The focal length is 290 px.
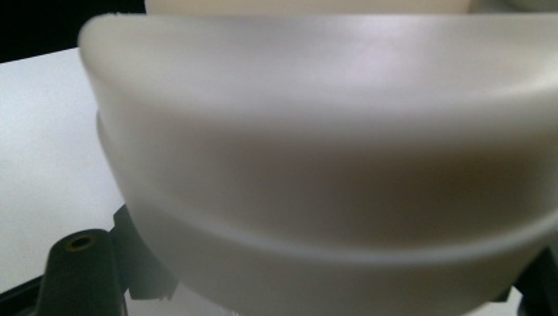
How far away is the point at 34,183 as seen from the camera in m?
0.170

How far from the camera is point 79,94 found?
0.257m

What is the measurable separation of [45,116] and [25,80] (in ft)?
0.284

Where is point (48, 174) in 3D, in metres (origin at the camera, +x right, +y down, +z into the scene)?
(-0.144, 0.010, 0.177)

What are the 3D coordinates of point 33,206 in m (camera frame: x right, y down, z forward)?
(-0.136, 0.026, 0.157)

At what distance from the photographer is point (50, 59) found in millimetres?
318

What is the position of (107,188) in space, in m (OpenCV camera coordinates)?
(-0.101, 0.018, 0.168)

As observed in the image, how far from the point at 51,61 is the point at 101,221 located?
0.267 meters

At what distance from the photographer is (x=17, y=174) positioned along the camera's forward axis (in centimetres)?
17.6

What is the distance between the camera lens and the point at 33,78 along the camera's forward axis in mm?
280

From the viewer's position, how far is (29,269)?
129 mm

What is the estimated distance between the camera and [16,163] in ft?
0.602

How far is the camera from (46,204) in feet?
0.519

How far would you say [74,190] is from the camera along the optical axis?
0.548 feet
